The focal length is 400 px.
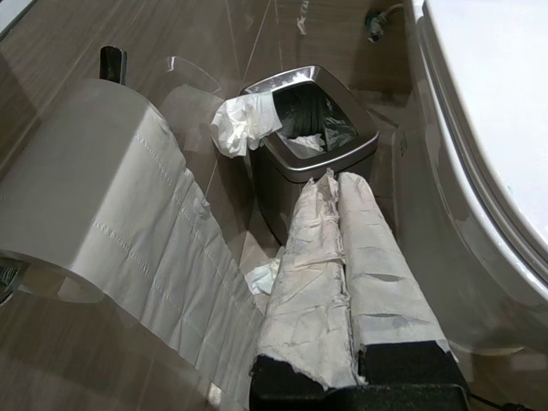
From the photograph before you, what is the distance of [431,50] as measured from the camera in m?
0.514

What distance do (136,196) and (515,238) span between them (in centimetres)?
32.8

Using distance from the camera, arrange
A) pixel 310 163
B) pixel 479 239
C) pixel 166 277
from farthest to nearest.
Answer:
1. pixel 310 163
2. pixel 479 239
3. pixel 166 277

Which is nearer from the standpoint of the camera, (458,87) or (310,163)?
(458,87)

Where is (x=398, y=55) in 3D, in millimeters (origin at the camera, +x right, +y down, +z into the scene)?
(324, -388, 1020)

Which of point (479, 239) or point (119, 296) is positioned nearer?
point (119, 296)

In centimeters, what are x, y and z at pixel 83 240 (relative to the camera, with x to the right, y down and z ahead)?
(-8.7, 1.7, 18.8)

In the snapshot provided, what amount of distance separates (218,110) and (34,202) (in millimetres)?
454

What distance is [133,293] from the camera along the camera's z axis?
0.221 metres

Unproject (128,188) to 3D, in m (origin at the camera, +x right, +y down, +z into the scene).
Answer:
(-0.077, -0.009, 0.215)

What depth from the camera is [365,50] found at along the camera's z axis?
1.040 metres

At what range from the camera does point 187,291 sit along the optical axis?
0.931ft

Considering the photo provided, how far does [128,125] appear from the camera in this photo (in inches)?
8.60

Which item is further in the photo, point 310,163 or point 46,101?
point 310,163

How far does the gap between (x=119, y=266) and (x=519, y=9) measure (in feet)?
1.920

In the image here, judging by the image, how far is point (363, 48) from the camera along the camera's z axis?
104.0 centimetres

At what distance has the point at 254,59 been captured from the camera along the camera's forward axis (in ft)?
2.696

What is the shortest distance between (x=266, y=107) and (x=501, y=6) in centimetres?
35.5

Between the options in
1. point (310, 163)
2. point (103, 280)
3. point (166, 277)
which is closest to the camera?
point (103, 280)

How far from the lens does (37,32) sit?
0.871 ft

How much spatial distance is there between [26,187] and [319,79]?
2.000 feet

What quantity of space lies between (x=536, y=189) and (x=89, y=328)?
424 mm

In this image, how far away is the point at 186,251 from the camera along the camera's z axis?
279 millimetres
